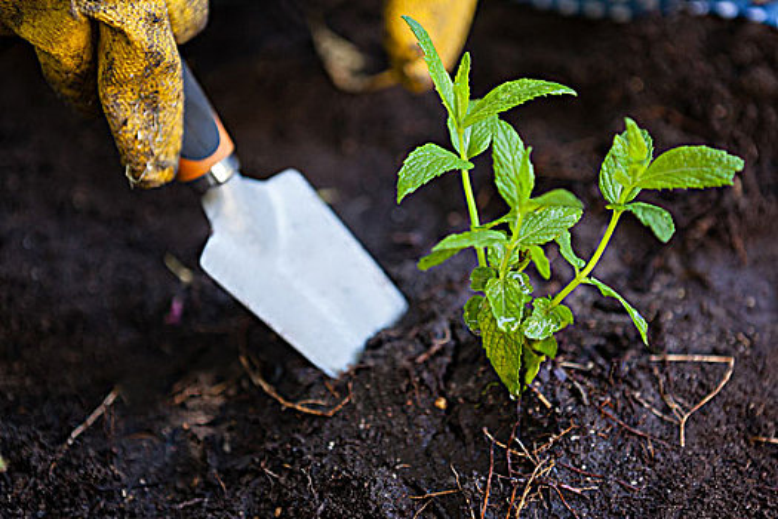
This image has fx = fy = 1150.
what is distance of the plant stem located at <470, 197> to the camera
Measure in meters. 0.570 meters
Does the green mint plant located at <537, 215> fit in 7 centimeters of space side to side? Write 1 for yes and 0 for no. 0
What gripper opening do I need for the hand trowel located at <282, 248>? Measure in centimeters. 7.6 centimeters
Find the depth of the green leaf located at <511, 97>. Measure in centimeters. 53.3 centimeters
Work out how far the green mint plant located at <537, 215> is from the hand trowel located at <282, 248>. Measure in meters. 0.184 meters
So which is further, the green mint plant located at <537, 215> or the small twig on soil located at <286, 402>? The small twig on soil
